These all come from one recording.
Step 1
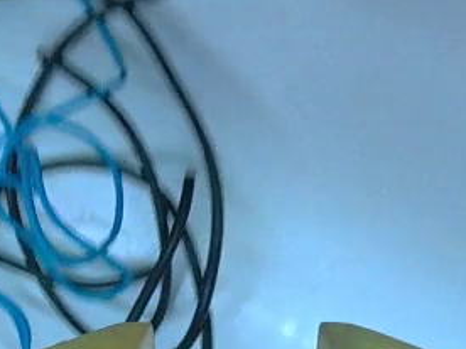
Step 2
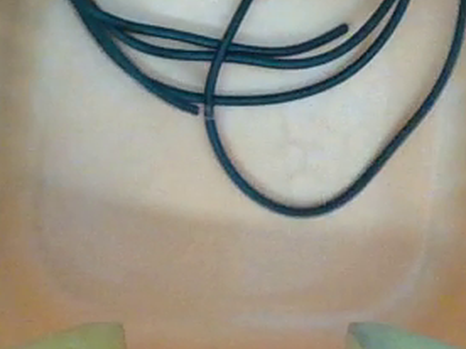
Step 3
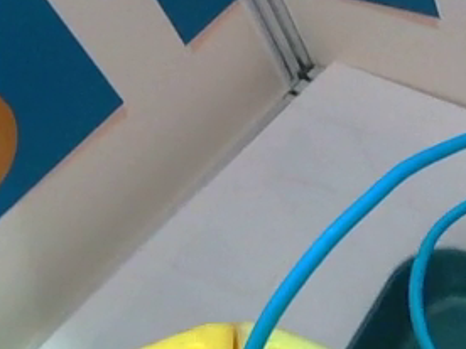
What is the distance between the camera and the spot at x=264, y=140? 85.6 cm.
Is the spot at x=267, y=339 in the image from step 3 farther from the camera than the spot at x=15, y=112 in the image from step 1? Nope.
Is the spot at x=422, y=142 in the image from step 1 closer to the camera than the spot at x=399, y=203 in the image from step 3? Yep.
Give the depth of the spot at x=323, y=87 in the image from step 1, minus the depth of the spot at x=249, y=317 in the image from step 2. -3.7 cm.
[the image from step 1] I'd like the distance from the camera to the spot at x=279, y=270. 19.5 cm.
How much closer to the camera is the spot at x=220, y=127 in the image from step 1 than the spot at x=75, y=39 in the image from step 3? 55.1 cm.
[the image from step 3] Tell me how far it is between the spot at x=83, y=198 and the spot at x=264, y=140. 23.8 cm.
